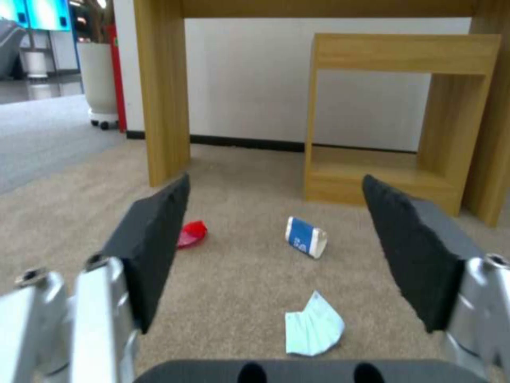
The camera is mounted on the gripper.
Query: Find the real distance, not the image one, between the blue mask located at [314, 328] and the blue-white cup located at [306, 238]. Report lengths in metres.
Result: 0.256 metres or so.
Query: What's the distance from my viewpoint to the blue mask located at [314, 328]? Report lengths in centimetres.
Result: That's 52.4 centimetres.
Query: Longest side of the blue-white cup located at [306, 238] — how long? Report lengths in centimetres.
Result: I make the blue-white cup located at [306, 238] about 12.6 centimetres.
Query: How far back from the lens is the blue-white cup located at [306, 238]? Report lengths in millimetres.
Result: Around 755 millimetres.
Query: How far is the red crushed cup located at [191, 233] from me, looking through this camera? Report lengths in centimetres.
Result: About 78.4 centimetres.
